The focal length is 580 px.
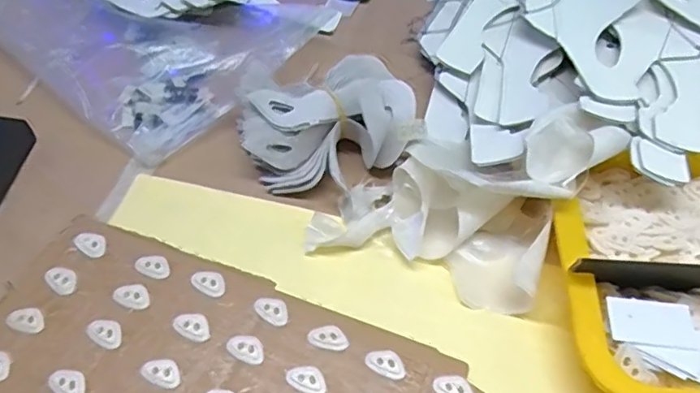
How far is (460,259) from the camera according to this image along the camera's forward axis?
40.6 centimetres

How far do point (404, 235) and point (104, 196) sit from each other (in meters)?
0.23

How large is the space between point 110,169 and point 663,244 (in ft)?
1.33

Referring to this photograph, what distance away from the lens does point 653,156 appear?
0.40 m

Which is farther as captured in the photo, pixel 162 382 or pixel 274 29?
pixel 274 29

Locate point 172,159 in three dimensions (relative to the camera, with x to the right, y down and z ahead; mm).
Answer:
(-139, -29, 454)

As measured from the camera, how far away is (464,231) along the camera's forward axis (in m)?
0.40

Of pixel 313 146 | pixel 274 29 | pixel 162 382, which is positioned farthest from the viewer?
pixel 274 29

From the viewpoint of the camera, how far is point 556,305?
0.38 m

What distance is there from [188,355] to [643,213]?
32.8 cm

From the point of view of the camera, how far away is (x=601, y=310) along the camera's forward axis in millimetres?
348

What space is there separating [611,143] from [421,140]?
0.13 m

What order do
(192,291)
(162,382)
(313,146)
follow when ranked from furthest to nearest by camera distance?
(313,146), (192,291), (162,382)

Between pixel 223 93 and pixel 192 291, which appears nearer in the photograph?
pixel 192 291

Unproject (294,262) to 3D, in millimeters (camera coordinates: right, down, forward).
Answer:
(-39, 46, 404)

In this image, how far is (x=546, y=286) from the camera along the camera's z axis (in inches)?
15.11

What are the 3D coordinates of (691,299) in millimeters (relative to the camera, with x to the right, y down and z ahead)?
(216, 65, 366)

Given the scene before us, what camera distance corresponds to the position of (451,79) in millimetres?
482

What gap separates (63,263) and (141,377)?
0.10 m

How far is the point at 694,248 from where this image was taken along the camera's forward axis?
1.301 ft

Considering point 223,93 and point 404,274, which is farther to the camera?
point 223,93

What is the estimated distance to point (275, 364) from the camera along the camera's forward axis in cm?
36.1

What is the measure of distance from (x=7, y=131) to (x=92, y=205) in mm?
93
